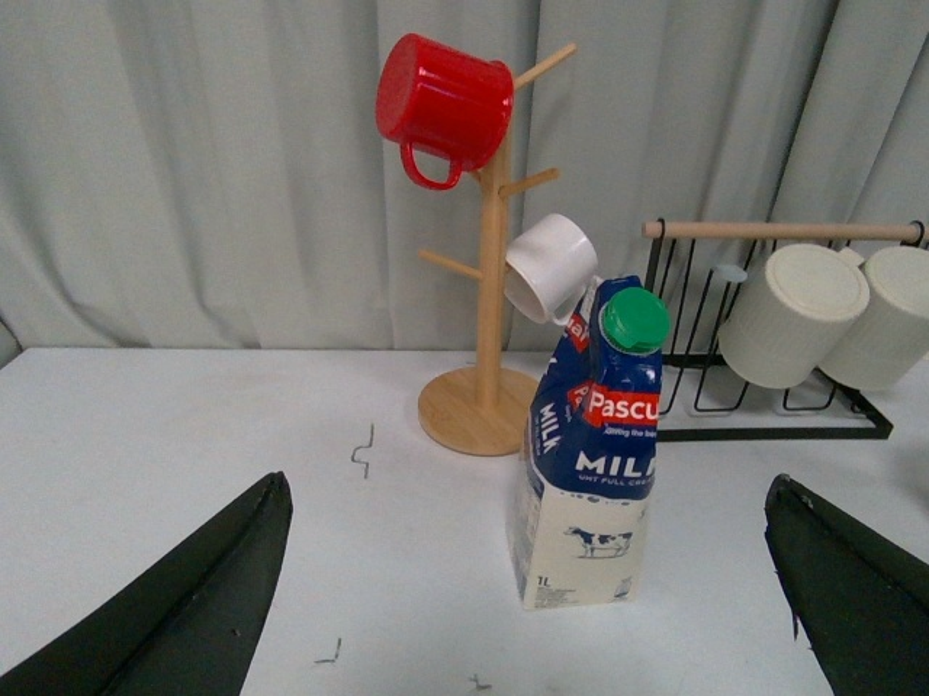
Compute the x-y correction (end-effector frame, no approach) needed to point the gripper at the red mug at (x=443, y=97). [centimetres]
Answer:
Left 2.1 centimeters and up 3.0 centimeters.
What's the camera's distance to the cup at (x=553, y=257), in centimetres?
Answer:
Roughly 46.3 centimeters.
Which side of the fingers is the cup at (x=553, y=257) on, and how far over, in centimetres?
Answer:
Right 6.3 centimeters.
